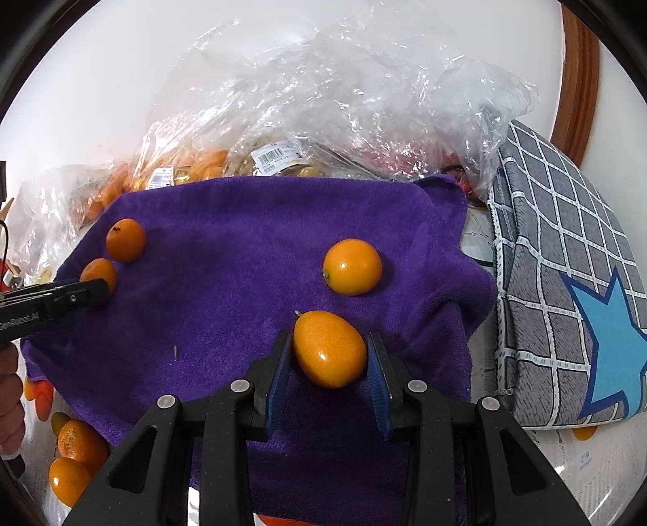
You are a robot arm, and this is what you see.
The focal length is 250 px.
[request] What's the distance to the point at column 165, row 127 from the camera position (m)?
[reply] 0.243 metres.
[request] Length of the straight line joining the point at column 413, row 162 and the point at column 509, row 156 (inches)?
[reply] 3.7 inches.
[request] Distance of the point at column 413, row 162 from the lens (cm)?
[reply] 20.3 centimetres.
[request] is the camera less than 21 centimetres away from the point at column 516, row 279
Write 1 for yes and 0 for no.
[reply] 1
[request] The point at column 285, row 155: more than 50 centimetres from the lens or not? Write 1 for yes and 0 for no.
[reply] 0
